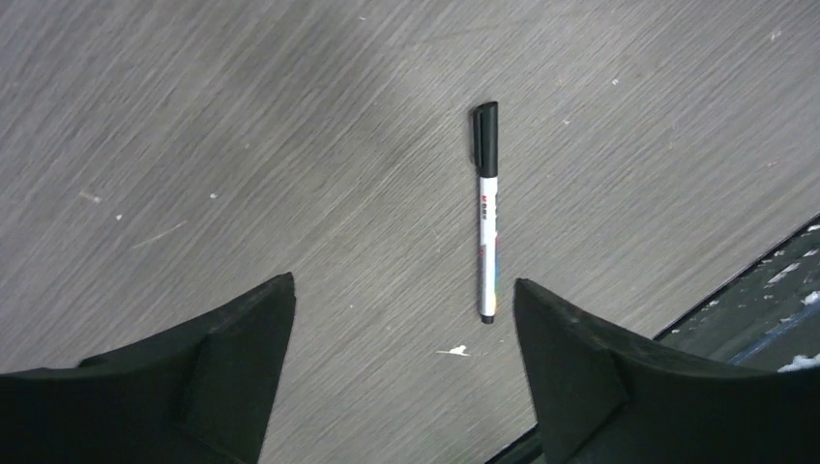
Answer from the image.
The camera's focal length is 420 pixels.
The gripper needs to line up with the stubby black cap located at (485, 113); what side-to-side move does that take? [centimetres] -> Approximately 4 centimetres to the right.
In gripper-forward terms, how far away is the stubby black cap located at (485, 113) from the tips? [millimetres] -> Still 115 millimetres.
